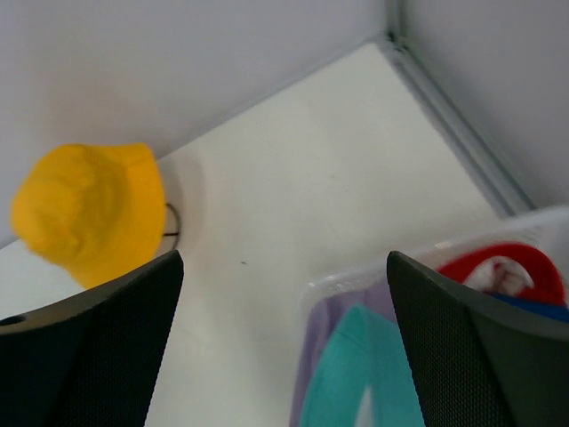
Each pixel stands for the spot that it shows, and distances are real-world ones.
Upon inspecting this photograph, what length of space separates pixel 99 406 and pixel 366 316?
0.251m

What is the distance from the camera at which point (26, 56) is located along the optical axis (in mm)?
498

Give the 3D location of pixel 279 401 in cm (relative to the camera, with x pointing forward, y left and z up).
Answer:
(48.7, 1.3, -26.2)

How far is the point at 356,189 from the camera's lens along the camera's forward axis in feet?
1.844

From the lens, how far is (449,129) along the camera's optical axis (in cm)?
55.6

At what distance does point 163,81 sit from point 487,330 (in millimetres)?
646

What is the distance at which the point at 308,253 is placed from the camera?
0.551 metres

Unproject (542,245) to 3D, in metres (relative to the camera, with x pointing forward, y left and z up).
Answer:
(0.387, -0.286, -0.034)

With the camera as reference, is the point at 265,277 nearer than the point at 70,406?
No

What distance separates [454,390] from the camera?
89mm

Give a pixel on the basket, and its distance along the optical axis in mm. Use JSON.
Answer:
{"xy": [373, 271], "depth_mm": 506}

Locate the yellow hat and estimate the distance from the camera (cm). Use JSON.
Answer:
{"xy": [90, 209], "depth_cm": 46.9}

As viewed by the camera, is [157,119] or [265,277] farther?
[157,119]

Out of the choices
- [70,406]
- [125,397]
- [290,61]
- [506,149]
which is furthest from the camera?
[290,61]

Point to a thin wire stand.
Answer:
(171, 229)

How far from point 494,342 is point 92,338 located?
0.090m

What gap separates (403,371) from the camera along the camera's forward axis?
0.931 ft

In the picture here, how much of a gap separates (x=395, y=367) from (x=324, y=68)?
56.6cm

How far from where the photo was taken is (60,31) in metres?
0.485

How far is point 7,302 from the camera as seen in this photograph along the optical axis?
0.742 metres
